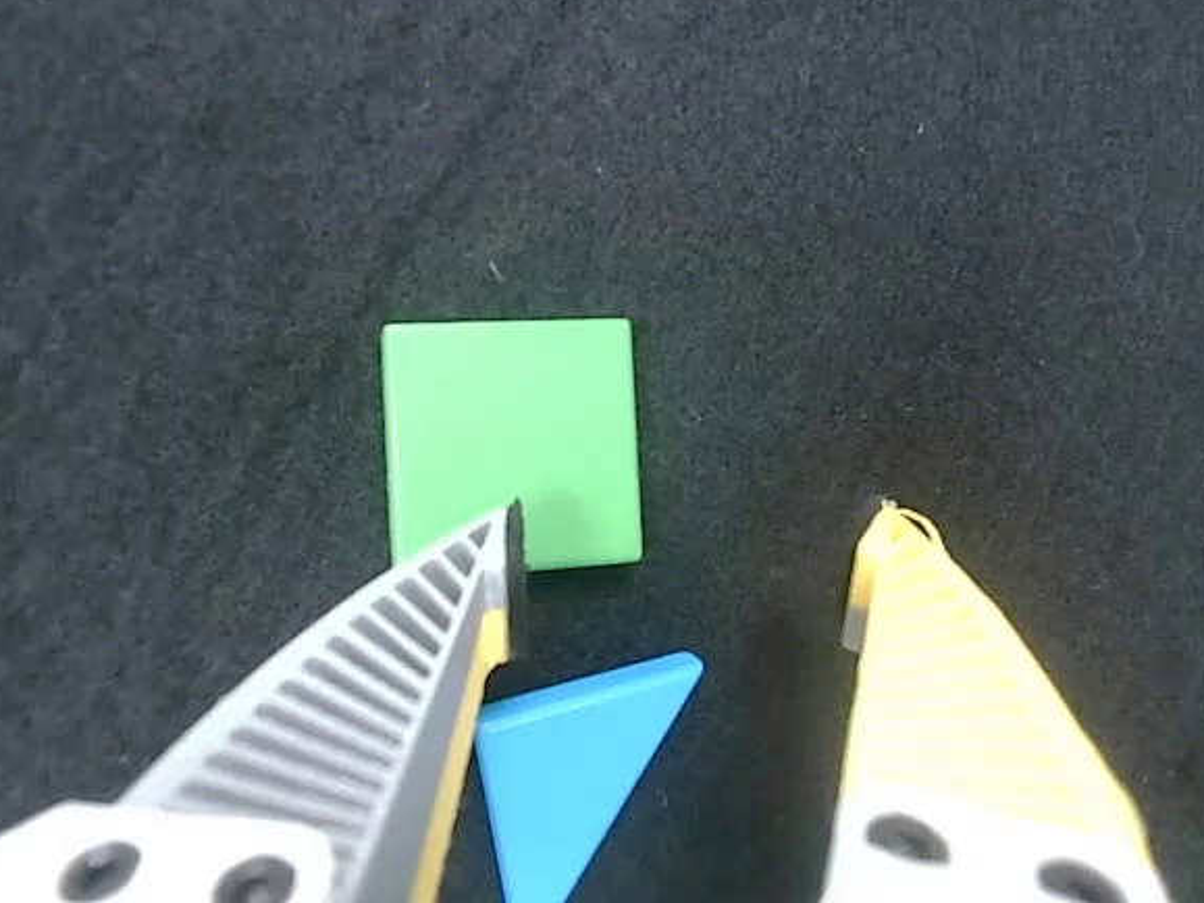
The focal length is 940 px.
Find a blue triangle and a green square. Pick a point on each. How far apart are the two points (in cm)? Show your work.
Blue triangle: at (568, 747), depth ≈ 13.1 cm
Green square: at (504, 408), depth ≈ 12.8 cm
Difference across the image ≈ 4.8 cm
Depth difference = 13.1 - 12.8 = 0.3 cm
Straight-line distance = √(difference across the image² + depth difference²) = √(4.8² + 0.3²) = 4.8 cm
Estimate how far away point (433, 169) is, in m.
0.138
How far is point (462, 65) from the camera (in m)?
0.139
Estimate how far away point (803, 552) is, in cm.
14.8
